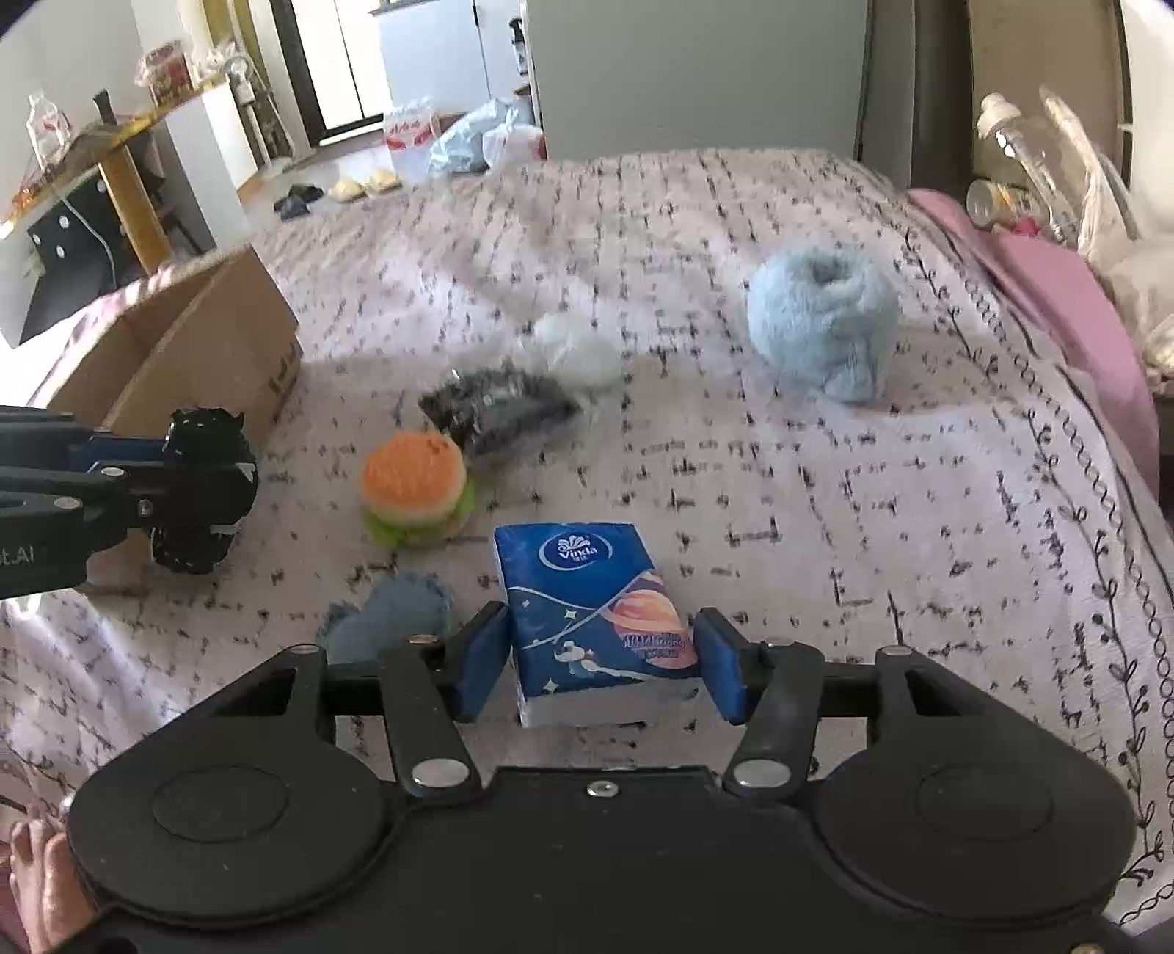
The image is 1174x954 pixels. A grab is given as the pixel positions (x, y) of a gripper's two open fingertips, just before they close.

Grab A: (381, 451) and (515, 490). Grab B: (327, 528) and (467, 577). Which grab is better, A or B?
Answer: A

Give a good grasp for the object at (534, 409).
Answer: [[420, 418], [525, 468]]

